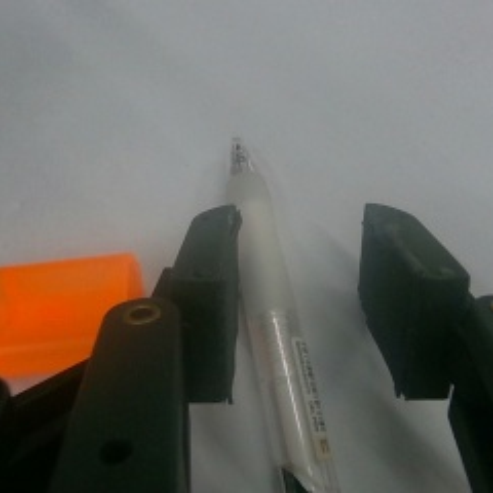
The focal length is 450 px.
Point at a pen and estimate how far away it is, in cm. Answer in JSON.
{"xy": [288, 387], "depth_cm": 9.5}
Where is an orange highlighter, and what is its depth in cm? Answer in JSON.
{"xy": [1, 321], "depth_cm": 9.1}
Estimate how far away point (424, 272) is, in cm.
7.2
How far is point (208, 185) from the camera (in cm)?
12.7
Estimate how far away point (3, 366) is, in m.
0.089
